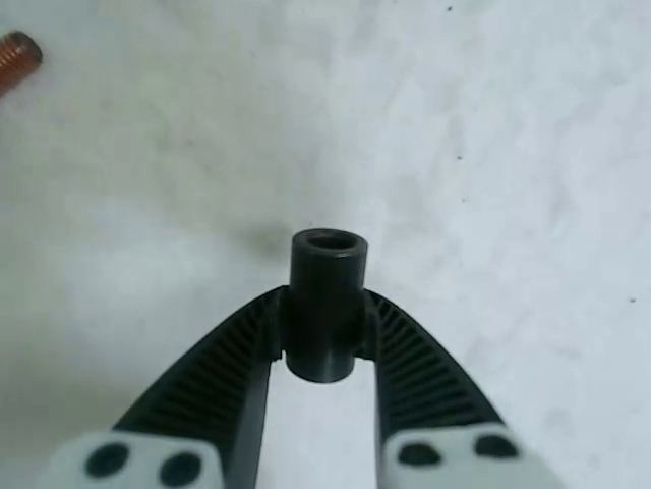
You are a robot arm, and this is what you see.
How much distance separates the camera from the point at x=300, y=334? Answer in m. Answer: around 0.120 meters
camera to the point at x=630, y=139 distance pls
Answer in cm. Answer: around 13.2 centimeters
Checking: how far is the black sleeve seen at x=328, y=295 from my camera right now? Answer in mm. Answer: around 114 millimeters
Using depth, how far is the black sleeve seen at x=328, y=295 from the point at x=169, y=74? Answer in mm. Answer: around 76 millimeters
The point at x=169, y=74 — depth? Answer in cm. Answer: around 12.8 centimeters
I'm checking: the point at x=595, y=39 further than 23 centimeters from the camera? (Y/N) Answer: N
